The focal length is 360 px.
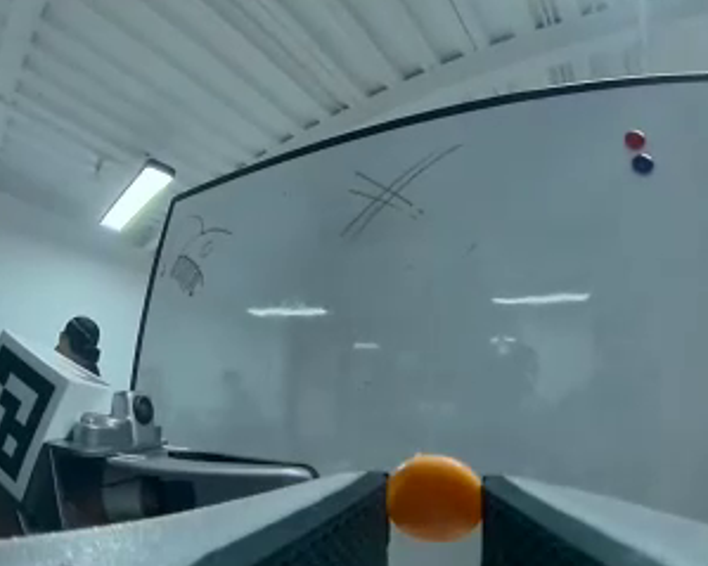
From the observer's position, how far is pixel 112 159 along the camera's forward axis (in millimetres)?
2622

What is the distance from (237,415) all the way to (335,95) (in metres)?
1.920

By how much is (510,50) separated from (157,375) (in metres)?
1.881

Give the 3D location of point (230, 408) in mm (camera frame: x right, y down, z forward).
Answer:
(-209, 204, 579)

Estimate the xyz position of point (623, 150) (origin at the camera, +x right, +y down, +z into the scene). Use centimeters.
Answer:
(36.5, -19.4, 39.4)

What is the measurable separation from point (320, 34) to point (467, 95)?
79.9 centimetres

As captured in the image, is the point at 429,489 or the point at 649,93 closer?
the point at 429,489

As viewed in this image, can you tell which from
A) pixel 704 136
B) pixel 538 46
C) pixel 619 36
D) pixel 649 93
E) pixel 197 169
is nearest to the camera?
pixel 704 136

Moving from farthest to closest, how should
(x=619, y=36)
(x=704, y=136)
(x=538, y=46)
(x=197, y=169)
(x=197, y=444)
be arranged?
(x=197, y=169) > (x=538, y=46) > (x=619, y=36) > (x=197, y=444) > (x=704, y=136)

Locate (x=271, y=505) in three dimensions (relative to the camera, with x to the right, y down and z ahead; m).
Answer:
(-0.022, 0.054, 0.080)

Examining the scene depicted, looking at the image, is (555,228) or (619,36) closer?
(555,228)

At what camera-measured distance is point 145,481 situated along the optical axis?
16.0 cm

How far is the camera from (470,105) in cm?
54.6

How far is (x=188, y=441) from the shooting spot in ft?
1.997

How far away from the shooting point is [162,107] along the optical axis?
7.028ft

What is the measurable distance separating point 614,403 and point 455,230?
0.303 metres

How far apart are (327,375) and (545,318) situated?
30.6cm

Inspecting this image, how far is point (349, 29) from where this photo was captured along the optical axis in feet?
5.177

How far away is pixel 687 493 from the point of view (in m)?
0.237

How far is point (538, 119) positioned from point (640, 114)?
0.513 feet

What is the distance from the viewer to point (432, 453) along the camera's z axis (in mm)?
399

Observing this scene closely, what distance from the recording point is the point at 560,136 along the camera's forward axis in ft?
1.471

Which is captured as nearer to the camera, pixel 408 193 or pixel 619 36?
pixel 408 193
